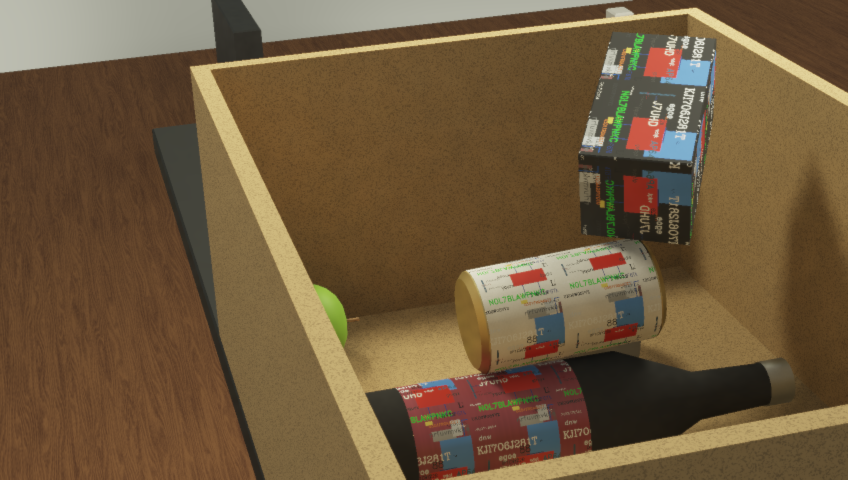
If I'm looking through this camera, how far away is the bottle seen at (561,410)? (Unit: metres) 0.911m.
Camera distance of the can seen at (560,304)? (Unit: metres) 0.910m.
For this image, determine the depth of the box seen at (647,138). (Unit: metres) 0.909m.
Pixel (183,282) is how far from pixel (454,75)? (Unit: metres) 2.445m.
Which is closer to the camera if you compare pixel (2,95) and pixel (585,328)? Pixel (585,328).
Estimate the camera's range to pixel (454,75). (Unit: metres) 1.125m.
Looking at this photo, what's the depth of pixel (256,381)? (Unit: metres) 0.939m.
